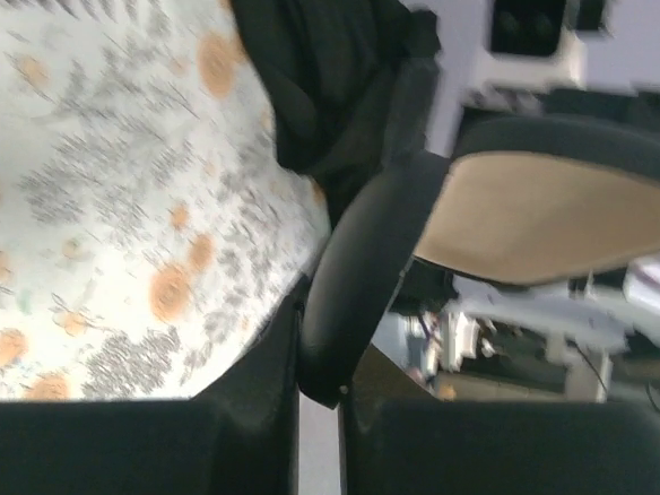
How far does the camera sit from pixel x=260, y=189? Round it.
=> Approximately 17 inches.
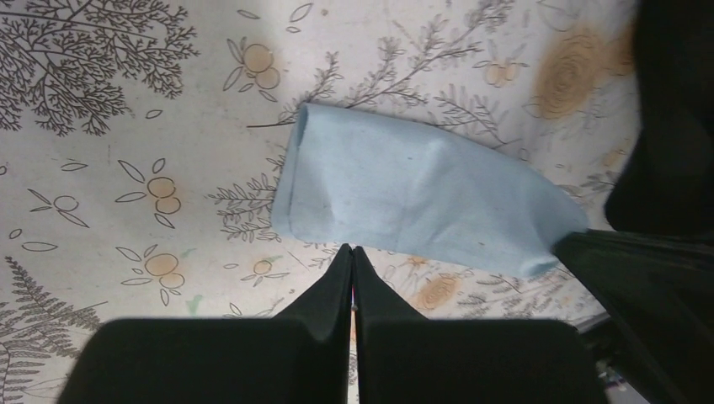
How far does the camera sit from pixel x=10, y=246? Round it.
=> Approximately 5 inches.
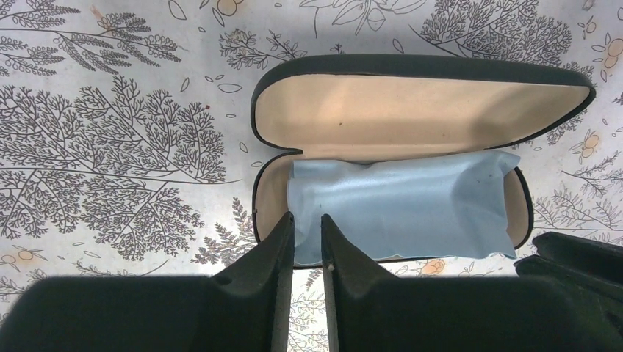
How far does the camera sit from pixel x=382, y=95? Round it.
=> Approximately 6 inches.
